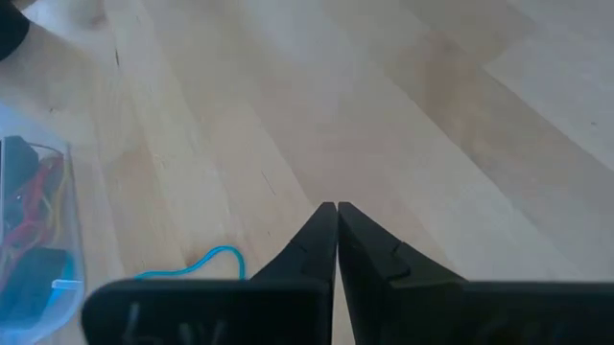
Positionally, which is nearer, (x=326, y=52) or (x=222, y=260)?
(x=222, y=260)

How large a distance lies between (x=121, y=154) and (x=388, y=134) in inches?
8.73

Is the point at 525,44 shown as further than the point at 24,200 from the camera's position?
No

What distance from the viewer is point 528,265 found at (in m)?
0.15

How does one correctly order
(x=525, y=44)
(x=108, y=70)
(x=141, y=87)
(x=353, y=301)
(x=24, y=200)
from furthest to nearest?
(x=108, y=70) > (x=141, y=87) > (x=24, y=200) > (x=525, y=44) > (x=353, y=301)

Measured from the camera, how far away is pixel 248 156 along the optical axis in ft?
0.75

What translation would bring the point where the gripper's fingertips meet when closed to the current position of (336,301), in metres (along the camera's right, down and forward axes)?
(0.006, 0.052, 0.062)

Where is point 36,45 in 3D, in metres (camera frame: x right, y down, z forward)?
(-0.337, -0.159, 0.385)

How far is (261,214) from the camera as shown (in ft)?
0.68

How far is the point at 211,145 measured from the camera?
241mm

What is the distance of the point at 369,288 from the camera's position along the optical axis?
0.242ft

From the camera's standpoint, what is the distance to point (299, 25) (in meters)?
0.27

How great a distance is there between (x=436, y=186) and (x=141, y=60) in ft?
0.99

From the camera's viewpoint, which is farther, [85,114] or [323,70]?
[85,114]

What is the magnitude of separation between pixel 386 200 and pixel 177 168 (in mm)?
159

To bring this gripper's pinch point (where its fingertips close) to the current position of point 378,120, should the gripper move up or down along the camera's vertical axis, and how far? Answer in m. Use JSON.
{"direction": "up", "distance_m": 0.054}

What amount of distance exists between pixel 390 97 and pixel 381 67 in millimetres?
27

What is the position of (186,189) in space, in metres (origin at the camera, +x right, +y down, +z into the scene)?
(-0.090, 0.012, 0.232)

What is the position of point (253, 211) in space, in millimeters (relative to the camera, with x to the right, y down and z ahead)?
(-35, 26, 208)

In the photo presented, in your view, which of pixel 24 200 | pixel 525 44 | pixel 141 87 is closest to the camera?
pixel 525 44

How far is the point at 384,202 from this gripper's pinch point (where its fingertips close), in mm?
84

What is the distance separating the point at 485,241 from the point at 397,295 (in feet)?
0.43

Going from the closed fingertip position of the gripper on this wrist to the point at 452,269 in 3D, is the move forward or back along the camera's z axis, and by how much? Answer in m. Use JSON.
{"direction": "forward", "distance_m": 0.053}

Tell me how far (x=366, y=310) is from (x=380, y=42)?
210 mm

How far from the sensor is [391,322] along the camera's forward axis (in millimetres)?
62

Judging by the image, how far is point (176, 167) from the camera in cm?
24.3

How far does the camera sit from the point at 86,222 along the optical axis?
247 millimetres
